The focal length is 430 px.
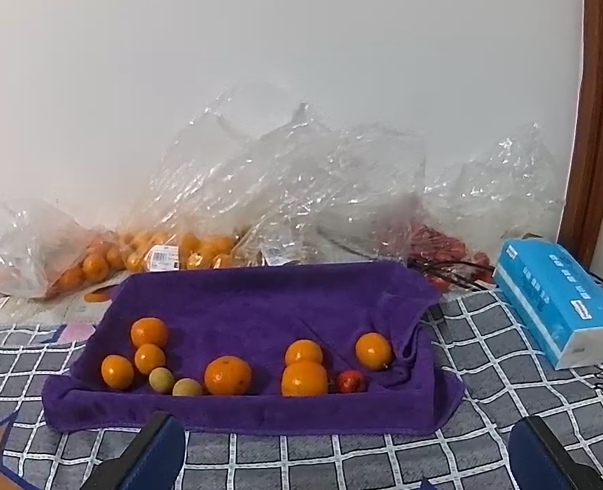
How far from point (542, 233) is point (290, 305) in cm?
44.4

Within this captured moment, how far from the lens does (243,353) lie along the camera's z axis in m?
0.412

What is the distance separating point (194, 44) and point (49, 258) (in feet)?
1.129

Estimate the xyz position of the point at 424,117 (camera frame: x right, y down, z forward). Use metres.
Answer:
(0.174, -0.190, 0.584)

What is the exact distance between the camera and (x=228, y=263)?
54.6cm

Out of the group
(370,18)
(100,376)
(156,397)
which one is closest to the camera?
(156,397)

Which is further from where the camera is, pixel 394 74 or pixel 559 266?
pixel 394 74

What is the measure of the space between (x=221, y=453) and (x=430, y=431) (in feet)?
0.562

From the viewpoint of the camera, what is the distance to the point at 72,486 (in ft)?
0.897

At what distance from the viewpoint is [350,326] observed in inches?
17.20

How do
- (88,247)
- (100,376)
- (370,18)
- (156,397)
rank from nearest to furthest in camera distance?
(156,397) < (100,376) < (370,18) < (88,247)

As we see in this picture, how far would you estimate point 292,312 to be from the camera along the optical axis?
1.524 ft

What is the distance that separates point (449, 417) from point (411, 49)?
47.9 cm

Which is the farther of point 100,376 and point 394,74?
point 394,74

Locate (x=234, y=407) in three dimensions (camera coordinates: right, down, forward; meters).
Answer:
(-0.055, 0.127, 0.316)

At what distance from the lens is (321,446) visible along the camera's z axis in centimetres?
31.0

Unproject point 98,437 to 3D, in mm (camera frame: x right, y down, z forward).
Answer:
(-187, 164, 321)

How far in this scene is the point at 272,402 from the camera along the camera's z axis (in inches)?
12.38

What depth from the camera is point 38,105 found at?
56.1 centimetres

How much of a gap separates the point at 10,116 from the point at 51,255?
29.0 cm

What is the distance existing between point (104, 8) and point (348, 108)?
396 mm

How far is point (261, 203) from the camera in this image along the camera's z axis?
1.805 feet

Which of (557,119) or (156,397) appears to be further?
(557,119)
